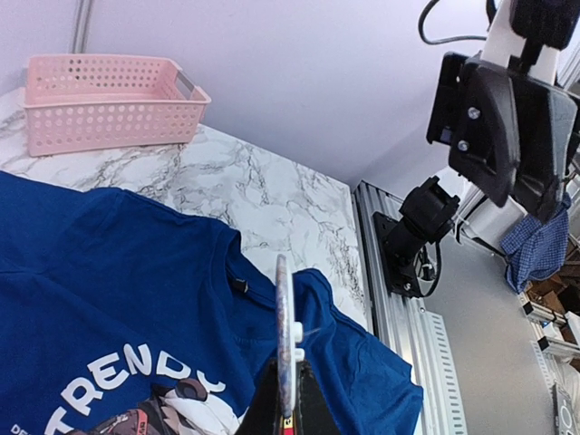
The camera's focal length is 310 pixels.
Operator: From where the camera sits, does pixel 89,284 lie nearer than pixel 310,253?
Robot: Yes
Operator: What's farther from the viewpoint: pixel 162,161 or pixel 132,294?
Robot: pixel 162,161
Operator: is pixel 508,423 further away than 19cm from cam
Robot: Yes
